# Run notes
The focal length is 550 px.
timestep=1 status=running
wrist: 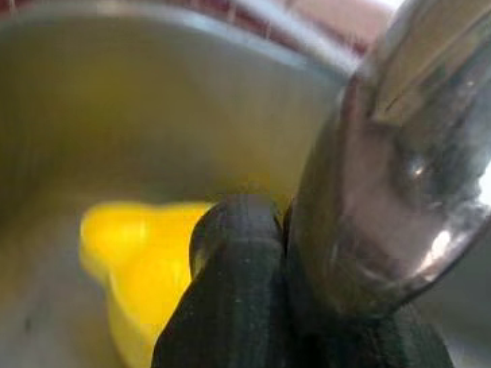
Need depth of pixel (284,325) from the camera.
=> 6.4 cm
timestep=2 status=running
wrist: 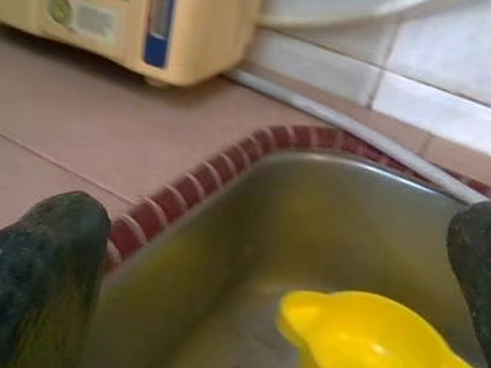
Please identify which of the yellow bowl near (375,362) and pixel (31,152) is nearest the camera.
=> pixel (31,152)
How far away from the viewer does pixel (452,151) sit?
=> 42.9 cm
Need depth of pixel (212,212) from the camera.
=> 31.5 cm
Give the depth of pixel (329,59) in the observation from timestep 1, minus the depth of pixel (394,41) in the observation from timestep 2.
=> -20.5 cm
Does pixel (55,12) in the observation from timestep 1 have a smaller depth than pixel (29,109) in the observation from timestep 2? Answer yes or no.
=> yes
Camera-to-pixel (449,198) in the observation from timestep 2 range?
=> 38.0 cm
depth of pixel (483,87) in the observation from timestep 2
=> 42.9 cm
